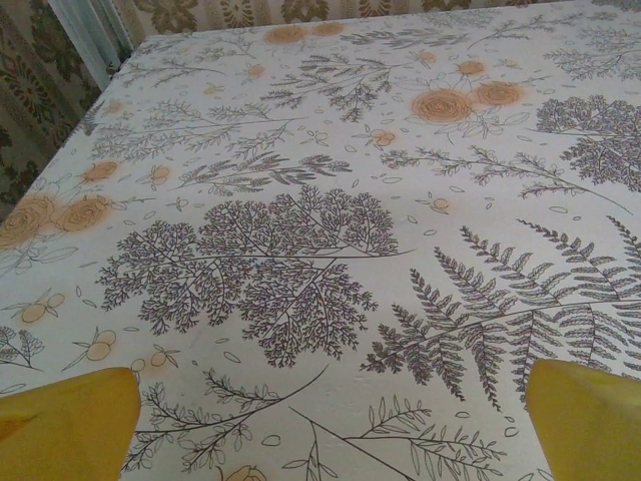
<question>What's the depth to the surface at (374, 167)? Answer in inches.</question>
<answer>9.3 inches.</answer>
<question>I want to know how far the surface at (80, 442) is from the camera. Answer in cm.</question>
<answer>7.4 centimeters.</answer>
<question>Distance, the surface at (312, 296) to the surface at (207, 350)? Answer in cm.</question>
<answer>5.3 centimeters.</answer>
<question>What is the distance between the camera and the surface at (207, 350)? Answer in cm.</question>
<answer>17.2 centimeters.</answer>
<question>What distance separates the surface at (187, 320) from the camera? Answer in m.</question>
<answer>0.183 meters.</answer>
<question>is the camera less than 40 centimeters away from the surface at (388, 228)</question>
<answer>Yes.</answer>
